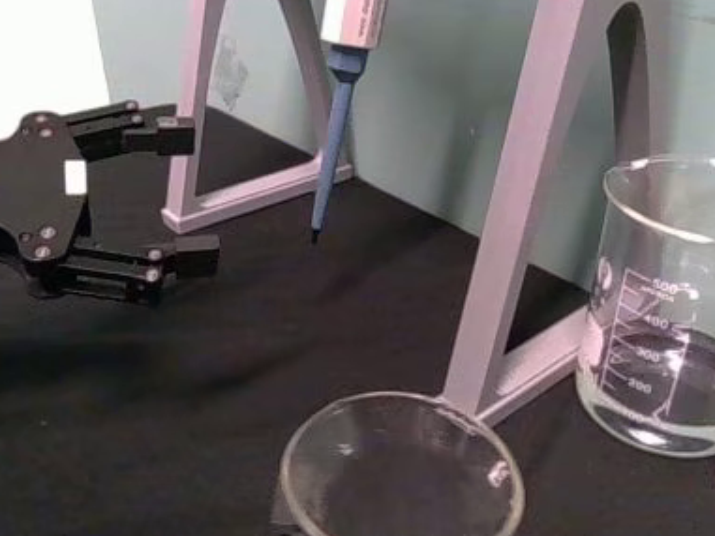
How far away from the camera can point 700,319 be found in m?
0.307

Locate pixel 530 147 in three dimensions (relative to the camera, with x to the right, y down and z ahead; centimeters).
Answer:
(7.2, -5.0, 30.7)

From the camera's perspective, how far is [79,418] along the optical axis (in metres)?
0.366

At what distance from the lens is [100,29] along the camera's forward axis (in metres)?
0.981

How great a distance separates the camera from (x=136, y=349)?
41.5 centimetres

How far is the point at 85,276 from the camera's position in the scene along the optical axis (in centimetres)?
29.5

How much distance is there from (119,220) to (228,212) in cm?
8.2

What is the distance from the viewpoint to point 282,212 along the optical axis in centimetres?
56.8

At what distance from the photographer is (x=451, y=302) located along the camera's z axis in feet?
1.509

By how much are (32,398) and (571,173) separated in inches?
13.14

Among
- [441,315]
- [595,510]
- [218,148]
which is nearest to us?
[595,510]

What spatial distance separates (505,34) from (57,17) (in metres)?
0.721

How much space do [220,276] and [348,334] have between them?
0.107 meters

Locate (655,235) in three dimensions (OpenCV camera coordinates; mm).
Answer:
(121, -13, 299)

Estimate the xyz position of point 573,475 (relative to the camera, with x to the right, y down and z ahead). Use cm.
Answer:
(9.8, 9.4, 33.6)

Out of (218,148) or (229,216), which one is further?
(218,148)

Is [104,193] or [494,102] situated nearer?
[494,102]

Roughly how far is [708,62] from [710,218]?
7.9 cm

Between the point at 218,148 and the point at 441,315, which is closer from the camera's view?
the point at 441,315

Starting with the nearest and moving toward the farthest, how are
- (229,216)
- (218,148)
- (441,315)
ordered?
(441,315), (229,216), (218,148)

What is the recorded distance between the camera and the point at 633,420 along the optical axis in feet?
1.129

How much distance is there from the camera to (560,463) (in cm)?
34.3

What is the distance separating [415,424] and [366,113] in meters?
0.460
